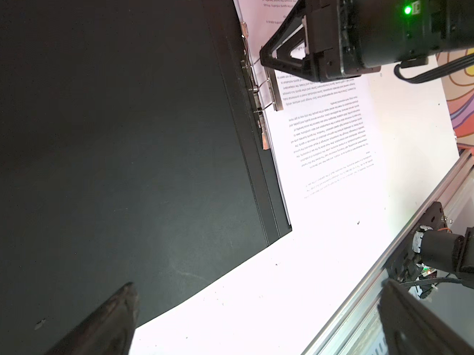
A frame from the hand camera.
If the image gets a direction arrow showing which way the gripper must move to reach the black-lined folder located at (94, 176), does it point right or left?
Left

Do you disagree or agree: the gripper isn't to the right of the black-lined folder located at (94, 176) in the wrist camera image.
Disagree

